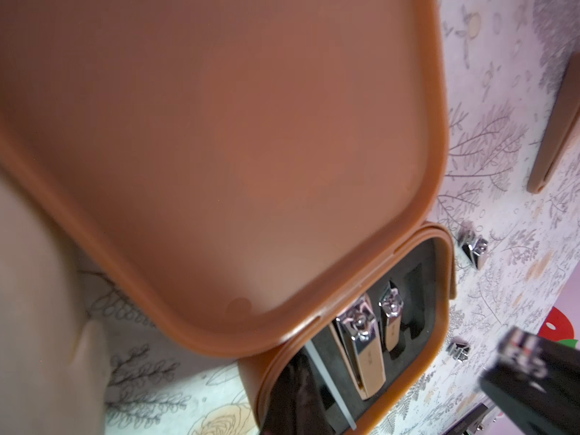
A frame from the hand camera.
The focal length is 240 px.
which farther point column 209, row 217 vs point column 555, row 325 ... Point column 555, row 325
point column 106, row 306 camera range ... 6.7 centimeters
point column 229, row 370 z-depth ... 9.5 centimeters
